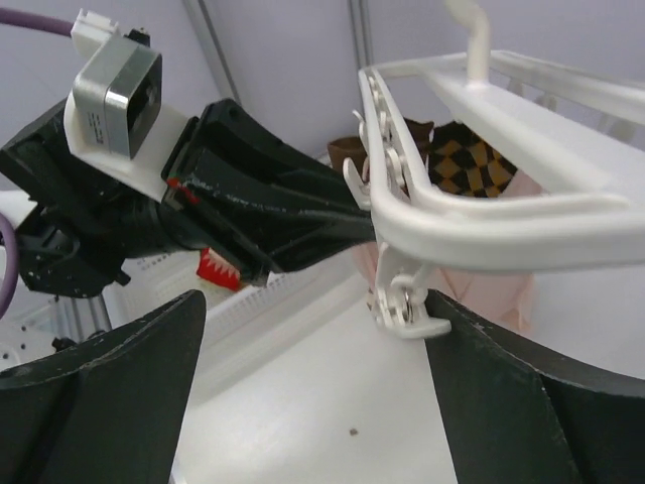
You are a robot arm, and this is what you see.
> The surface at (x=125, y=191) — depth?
261 mm
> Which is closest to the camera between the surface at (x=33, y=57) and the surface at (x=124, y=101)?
the surface at (x=124, y=101)
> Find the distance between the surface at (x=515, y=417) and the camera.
79 mm
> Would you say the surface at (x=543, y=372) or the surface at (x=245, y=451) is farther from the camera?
the surface at (x=245, y=451)
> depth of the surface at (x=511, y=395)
81 mm
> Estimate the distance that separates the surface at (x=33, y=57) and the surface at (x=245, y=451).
629 mm
